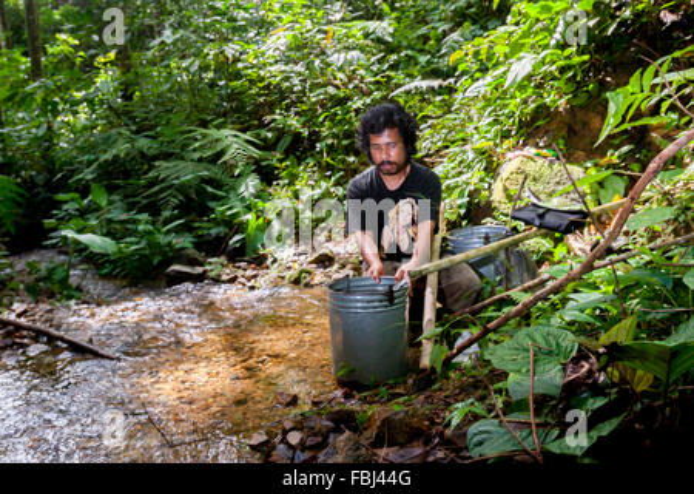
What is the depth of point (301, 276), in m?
4.711
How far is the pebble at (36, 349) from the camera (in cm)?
317.4
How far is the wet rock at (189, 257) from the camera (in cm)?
522.7
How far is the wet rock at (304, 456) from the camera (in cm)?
174.2
